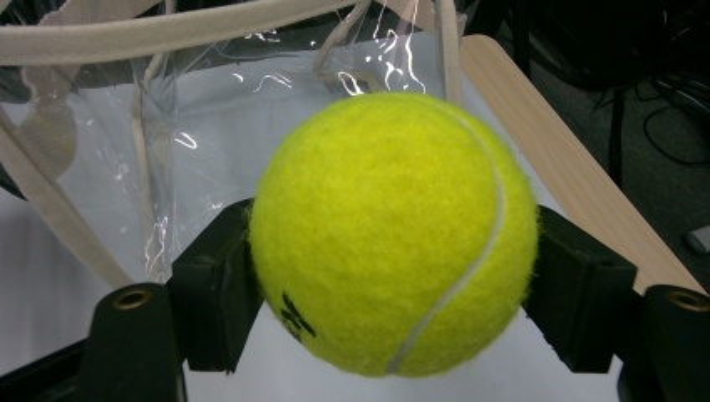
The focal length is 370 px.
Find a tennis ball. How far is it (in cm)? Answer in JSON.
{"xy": [392, 220], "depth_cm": 6.2}
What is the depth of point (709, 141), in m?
1.317
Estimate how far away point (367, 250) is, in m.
0.062
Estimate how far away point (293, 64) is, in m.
0.395
